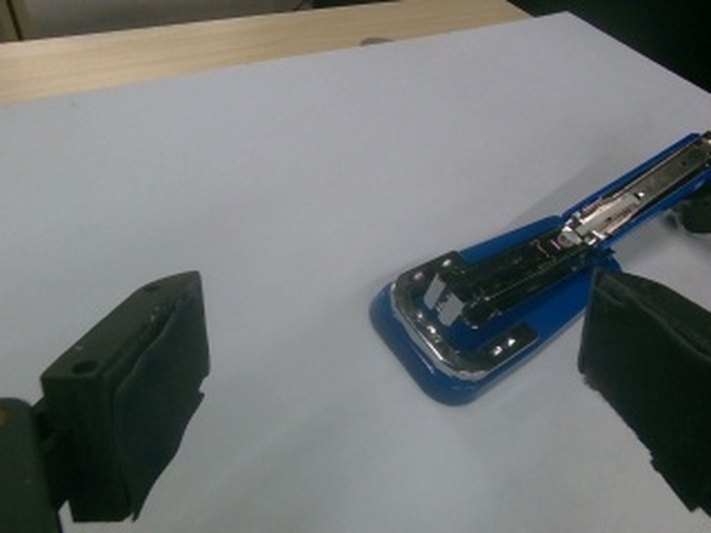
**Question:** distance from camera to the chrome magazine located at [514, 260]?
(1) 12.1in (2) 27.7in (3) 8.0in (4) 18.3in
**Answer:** (3)

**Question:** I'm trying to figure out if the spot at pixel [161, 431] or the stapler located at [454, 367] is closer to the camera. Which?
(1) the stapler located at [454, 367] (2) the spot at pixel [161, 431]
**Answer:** (2)

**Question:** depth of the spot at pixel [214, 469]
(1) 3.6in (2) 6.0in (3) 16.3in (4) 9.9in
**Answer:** (2)

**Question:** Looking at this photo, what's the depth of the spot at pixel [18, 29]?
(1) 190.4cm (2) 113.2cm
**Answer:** (2)

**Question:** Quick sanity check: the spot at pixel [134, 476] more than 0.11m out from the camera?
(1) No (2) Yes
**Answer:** (1)

